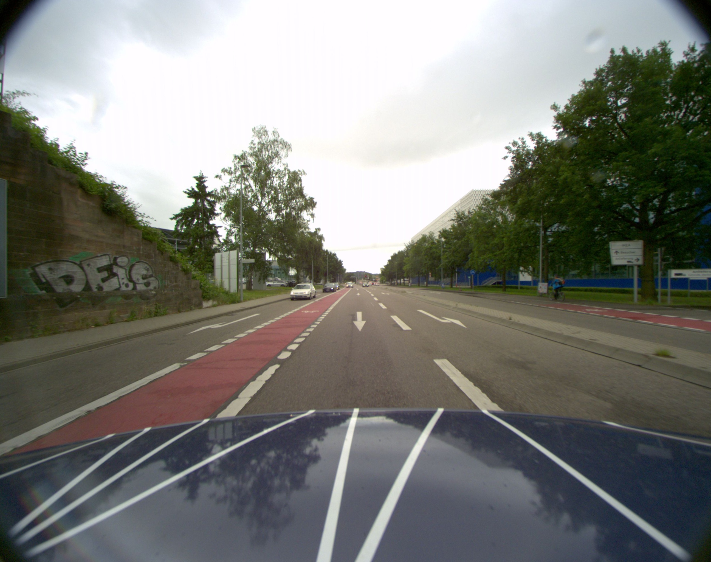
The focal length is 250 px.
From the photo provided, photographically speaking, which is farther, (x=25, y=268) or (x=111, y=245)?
(x=111, y=245)

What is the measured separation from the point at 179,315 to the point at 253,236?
1941cm

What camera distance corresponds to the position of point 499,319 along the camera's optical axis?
9.40 meters

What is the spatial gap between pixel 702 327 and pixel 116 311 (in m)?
21.0

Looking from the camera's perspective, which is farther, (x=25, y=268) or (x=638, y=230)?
(x=638, y=230)

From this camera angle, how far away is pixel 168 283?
11.5 metres

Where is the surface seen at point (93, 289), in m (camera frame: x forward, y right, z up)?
(8.24, -8.70, -0.20)

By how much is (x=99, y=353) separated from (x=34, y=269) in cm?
317

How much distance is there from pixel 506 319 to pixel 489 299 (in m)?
15.0

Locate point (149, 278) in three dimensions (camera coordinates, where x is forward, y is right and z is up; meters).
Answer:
(10.42, -8.66, 0.23)

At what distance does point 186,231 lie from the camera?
27801mm

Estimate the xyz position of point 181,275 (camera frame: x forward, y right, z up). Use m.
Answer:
(12.37, -8.68, 0.43)

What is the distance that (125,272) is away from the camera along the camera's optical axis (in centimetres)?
941

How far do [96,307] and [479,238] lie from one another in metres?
41.7

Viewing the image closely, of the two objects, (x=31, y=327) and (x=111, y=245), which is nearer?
(x=31, y=327)

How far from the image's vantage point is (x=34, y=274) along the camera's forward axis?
6.75 m

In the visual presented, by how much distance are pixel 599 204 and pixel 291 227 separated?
2810 centimetres

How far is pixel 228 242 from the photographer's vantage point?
104 ft

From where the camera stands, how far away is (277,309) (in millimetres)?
15684

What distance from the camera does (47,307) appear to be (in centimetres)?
695

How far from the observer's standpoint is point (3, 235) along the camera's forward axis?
600 cm

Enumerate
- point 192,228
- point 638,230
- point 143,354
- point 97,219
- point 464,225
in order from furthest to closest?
1. point 464,225
2. point 192,228
3. point 638,230
4. point 97,219
5. point 143,354

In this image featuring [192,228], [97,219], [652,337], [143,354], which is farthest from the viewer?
[192,228]
